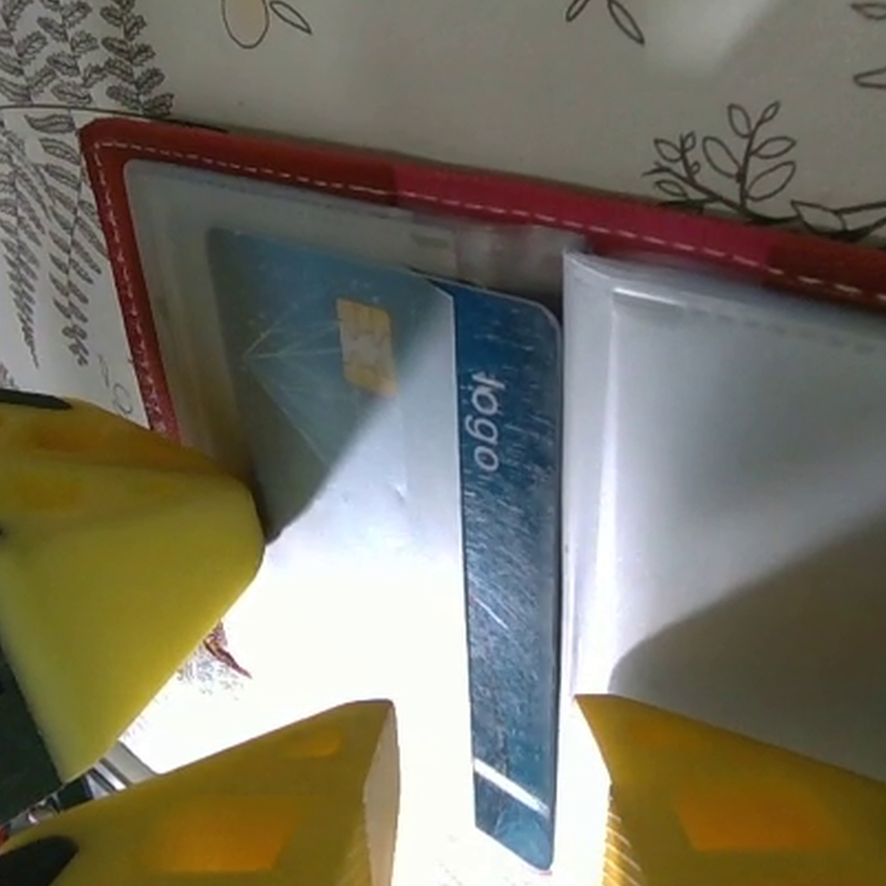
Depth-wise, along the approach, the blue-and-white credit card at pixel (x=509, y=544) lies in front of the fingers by 17mm.
